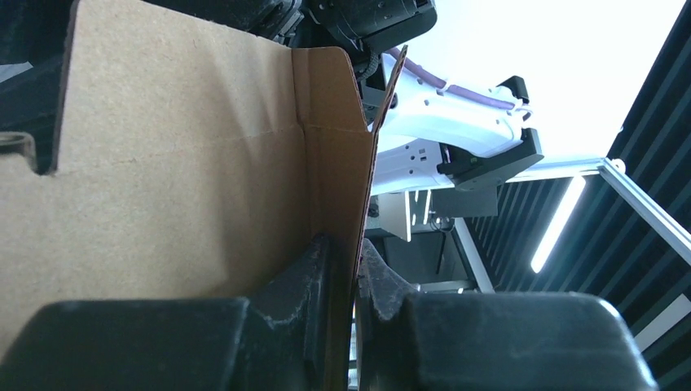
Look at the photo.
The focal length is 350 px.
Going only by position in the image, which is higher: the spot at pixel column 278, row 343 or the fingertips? The fingertips are higher in the image.
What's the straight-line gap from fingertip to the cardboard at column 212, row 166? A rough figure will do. Distance is 7 cm.
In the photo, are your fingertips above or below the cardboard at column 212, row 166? In the photo, the fingertips are below the cardboard at column 212, row 166.
